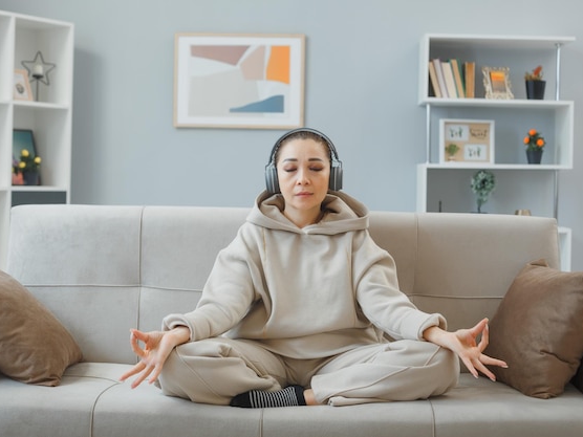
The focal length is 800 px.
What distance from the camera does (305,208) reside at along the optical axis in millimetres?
2311

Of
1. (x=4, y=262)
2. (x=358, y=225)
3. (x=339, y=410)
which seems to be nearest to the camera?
(x=339, y=410)

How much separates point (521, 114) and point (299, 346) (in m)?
2.52

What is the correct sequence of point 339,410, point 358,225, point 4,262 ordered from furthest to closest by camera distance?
point 4,262 > point 358,225 > point 339,410

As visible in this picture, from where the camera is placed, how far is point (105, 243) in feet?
8.14

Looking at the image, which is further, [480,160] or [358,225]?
[480,160]

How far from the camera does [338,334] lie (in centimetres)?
225

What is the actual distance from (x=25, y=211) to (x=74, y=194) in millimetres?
1829

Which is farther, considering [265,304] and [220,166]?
[220,166]

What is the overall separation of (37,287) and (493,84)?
260 cm

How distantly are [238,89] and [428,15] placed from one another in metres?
1.07

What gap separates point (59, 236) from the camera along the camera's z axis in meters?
2.49

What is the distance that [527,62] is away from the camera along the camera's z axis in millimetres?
4238

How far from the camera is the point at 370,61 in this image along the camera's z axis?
4.24m

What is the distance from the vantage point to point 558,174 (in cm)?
417

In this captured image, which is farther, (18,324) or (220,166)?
(220,166)

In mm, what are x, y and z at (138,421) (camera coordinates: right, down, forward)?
(-366, 488, 1928)

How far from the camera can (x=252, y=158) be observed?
4.27 meters

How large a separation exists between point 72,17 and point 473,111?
2.18m

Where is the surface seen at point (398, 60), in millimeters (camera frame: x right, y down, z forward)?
(565, -833, 4228)

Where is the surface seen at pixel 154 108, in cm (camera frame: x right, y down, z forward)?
(-73, -59, 428)

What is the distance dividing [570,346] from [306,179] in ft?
2.75

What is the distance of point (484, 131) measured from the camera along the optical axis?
4159 millimetres
